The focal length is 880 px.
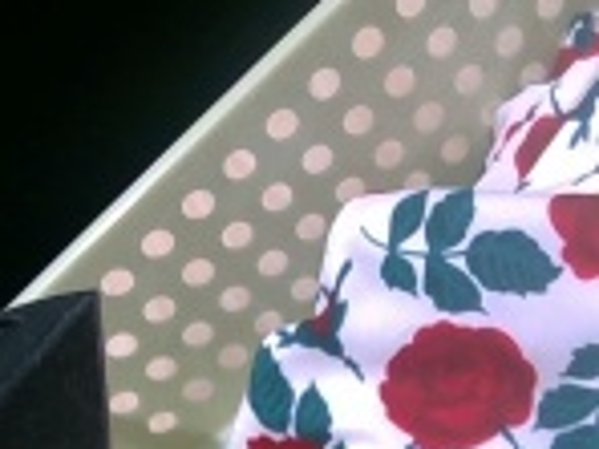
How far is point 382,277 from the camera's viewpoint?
20.7 cm

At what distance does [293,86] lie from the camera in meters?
0.23

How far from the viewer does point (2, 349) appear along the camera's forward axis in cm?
8.5

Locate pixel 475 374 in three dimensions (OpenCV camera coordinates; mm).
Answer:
(41, 35, 199)

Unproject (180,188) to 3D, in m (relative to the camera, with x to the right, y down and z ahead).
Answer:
(-0.030, -0.009, 0.231)

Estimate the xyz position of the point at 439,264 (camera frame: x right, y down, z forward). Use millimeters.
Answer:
(33, 10, 207)

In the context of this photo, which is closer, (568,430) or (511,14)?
(568,430)

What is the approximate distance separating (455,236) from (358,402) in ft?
0.15

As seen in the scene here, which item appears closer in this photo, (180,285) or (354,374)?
(354,374)

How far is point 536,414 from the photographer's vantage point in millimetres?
195

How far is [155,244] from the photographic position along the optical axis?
0.24m

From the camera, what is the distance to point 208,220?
23.8cm

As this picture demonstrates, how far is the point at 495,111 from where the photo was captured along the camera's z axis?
0.25 m

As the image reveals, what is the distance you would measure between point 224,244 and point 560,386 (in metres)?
0.10

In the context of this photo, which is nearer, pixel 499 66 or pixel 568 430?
pixel 568 430

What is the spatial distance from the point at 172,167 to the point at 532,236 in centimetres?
9.2

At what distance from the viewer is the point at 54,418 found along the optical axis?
3.41 inches

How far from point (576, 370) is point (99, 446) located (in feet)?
0.42

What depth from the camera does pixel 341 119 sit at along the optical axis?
0.24 meters

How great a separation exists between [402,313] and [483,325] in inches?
0.74

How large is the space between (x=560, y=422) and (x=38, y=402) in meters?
0.14
